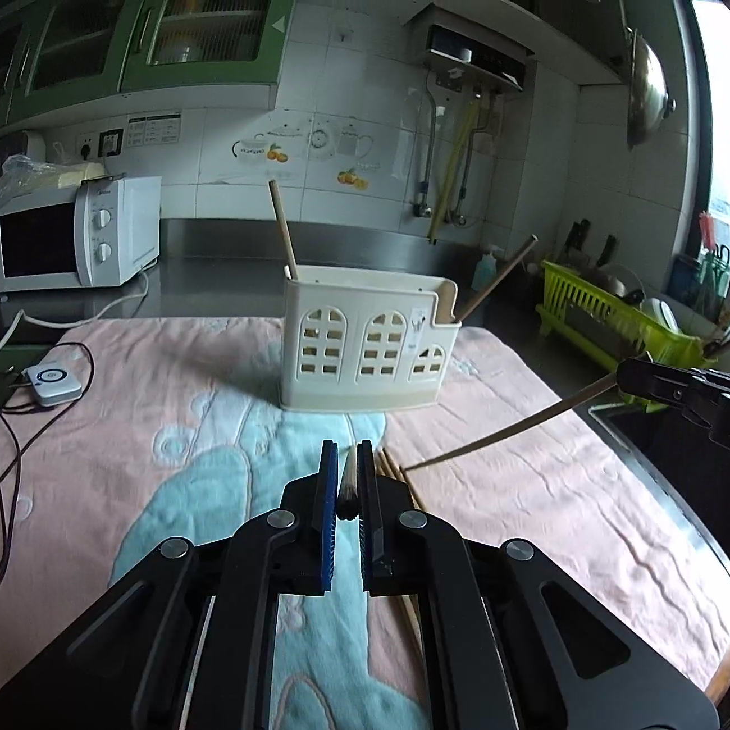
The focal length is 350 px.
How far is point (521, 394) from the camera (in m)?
0.469
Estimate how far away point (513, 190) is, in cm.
96.1
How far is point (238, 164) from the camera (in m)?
0.876
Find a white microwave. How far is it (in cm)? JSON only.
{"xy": [76, 236], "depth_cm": 53.4}
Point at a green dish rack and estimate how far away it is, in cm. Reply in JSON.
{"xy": [610, 315], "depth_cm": 58.3}
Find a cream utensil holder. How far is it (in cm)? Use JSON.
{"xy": [365, 348], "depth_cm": 34.8}
